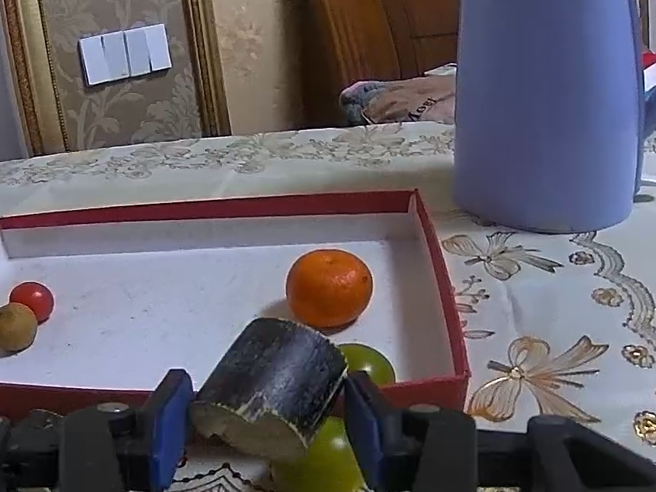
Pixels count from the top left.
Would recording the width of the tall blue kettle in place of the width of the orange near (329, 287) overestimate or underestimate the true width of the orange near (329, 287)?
overestimate

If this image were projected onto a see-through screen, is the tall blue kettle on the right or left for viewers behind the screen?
left

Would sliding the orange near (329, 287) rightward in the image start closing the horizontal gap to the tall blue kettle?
yes

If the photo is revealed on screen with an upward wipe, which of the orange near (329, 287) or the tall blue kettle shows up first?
the orange

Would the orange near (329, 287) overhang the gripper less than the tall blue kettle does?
yes

